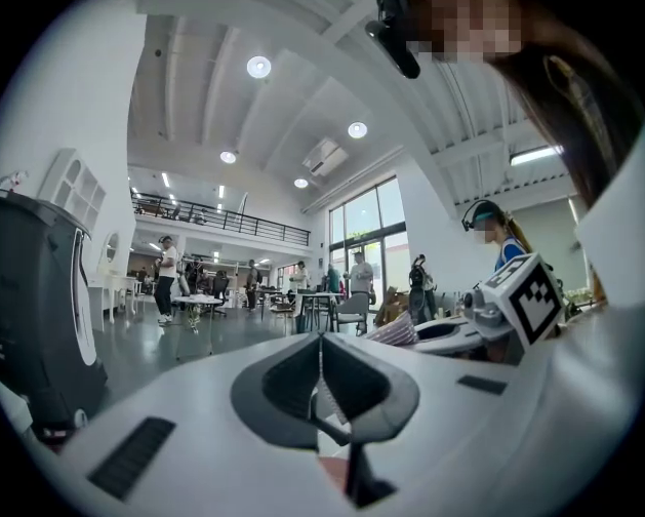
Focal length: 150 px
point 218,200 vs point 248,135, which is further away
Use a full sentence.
Given point 218,200 and point 248,135, the farther one from the lens is point 218,200.
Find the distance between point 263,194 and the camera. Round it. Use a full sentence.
Looking through the camera, point 263,194 is about 6.0 metres away.
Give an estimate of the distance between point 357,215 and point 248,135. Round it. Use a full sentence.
distance from point 357,215 to point 248,135 is roughly 4.8 metres
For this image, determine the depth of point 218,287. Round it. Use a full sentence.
The estimated depth of point 218,287 from the camera is 3.2 metres.
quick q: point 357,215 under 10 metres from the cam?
Yes
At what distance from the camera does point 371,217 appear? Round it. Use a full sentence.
Point 371,217 appears at a camera distance of 5.1 metres.
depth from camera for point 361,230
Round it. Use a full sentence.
From where the picture was taken, point 361,230 is about 5.3 metres away.
